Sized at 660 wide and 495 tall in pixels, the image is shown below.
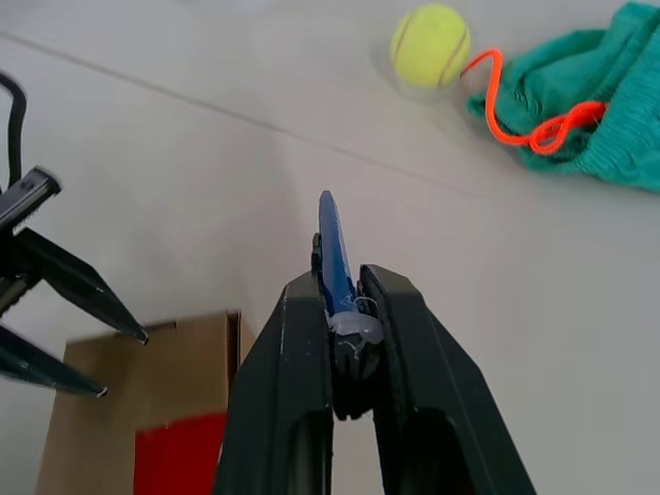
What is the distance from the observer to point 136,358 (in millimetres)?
183

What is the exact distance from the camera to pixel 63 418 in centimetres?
17.4

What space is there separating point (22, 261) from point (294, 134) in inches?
8.88

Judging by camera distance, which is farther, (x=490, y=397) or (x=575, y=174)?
(x=575, y=174)

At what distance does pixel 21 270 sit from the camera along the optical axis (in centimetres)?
18.4

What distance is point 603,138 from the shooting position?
255mm

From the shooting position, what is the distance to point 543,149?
0.873 ft

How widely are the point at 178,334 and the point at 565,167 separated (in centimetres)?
26.1

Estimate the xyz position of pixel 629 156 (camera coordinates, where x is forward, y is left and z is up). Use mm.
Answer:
(257, -197, 58)

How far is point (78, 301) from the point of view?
184mm

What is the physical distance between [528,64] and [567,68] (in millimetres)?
28

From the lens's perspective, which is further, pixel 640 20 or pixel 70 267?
pixel 640 20

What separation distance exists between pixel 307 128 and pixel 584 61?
217 millimetres

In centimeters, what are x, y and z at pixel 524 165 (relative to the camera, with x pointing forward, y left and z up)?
(30.7, -15.3, 6.2)

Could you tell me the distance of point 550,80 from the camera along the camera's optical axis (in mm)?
301

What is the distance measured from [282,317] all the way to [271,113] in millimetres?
324

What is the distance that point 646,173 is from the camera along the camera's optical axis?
10.24 inches

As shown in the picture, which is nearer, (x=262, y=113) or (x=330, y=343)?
(x=330, y=343)

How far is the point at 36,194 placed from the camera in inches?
6.91

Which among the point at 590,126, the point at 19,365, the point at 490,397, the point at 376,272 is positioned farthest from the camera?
the point at 590,126

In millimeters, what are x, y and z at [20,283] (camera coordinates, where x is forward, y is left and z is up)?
(186, 141, -17)

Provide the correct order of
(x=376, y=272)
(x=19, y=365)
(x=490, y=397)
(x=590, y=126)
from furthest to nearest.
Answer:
1. (x=590, y=126)
2. (x=19, y=365)
3. (x=376, y=272)
4. (x=490, y=397)

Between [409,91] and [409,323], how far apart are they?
0.334 m
